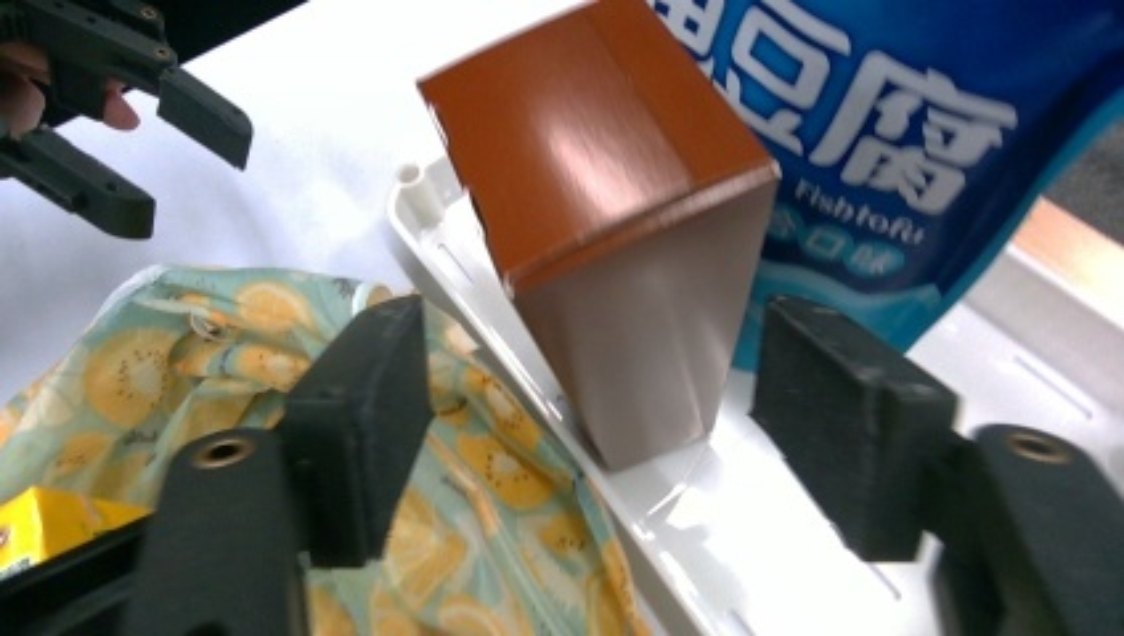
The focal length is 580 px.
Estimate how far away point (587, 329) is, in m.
0.123
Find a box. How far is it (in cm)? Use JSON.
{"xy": [624, 279], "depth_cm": 10.9}
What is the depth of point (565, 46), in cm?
11.5
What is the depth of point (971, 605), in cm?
6.1
